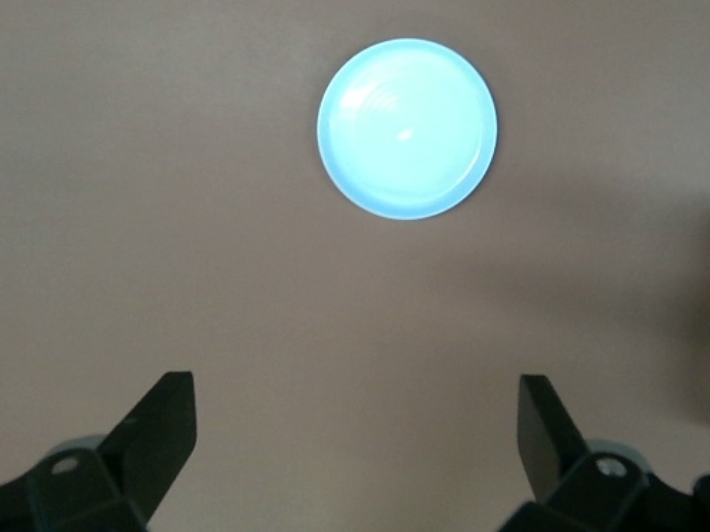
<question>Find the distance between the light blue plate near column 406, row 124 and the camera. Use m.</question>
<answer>0.579 m</answer>
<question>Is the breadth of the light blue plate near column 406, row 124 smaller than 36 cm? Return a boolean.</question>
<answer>true</answer>
